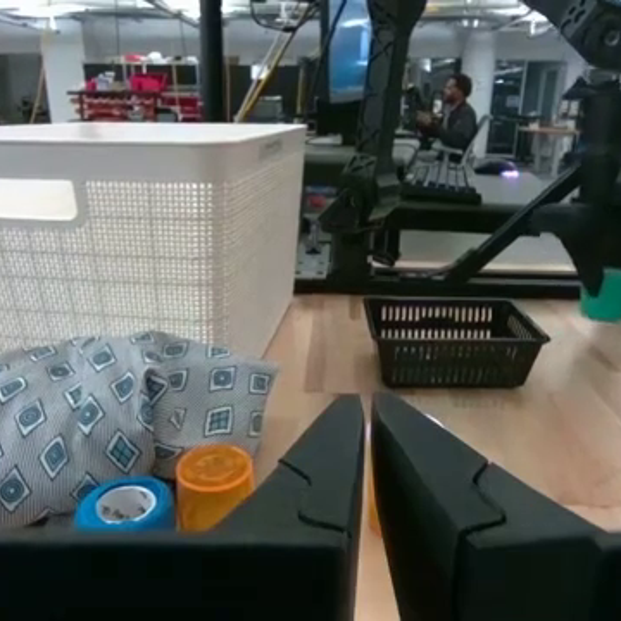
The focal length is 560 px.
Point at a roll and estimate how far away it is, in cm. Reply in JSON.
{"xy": [606, 307], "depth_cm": 61.4}
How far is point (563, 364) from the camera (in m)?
0.574
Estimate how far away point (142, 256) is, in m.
0.392
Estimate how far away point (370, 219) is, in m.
0.720
